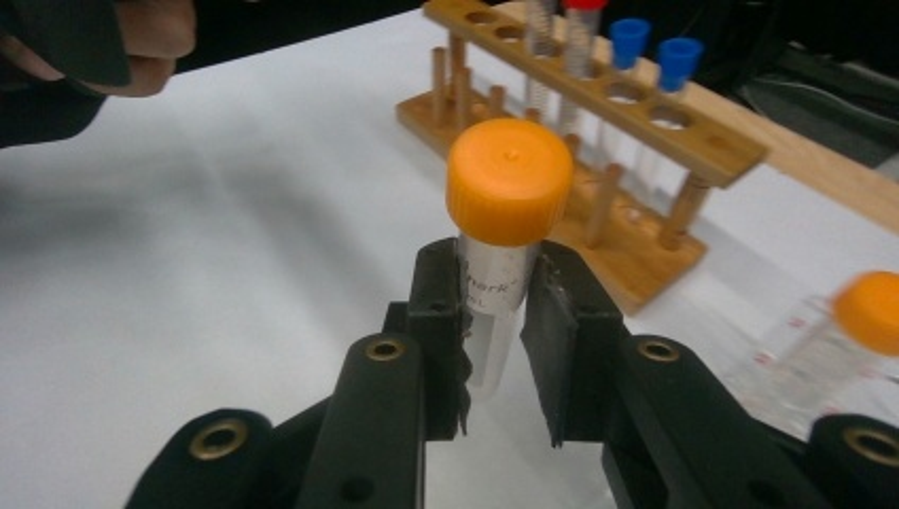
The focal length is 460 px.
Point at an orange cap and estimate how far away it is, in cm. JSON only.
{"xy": [866, 302], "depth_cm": 11.9}
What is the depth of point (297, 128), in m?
0.371
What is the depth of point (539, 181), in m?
0.064
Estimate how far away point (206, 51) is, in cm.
47.7
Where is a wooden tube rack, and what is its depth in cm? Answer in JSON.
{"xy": [645, 251], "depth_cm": 26.8}
